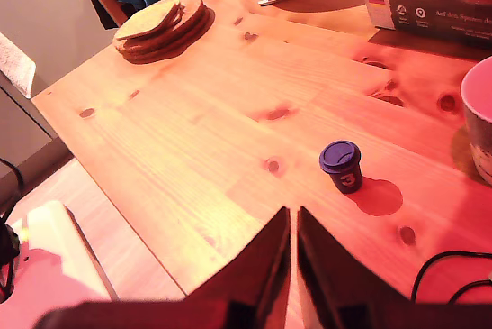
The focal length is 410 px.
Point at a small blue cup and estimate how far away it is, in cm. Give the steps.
Position in the image: (341, 167)
Endpoints: (339, 140), (341, 192)
Size in pixels = sqrt((341 - 339)^2 + (192 - 140)^2) = 52 px
Actual size ≈ 4.8 cm
Distance = focal length * actual size / size in pixels = 410 * 4.8 / 52 = 37.8 cm
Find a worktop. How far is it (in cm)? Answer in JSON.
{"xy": [219, 123], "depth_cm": 53.0}
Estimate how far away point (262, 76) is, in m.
0.577
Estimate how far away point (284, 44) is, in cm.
61.9
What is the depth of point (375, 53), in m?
0.521
